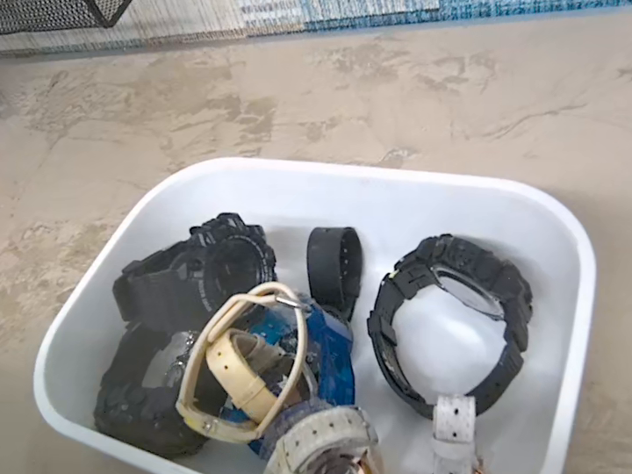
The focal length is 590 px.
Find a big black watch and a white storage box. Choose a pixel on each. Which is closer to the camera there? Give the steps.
Big black watch: pixel (172, 286), depth ~ 28.0 cm
White storage box: pixel (400, 206), depth ~ 31.1 cm
Comparison: 28.0 < 31.1
Answer: big black watch
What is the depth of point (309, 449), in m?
0.23
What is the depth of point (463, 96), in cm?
43.0
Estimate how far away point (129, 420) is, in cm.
27.5
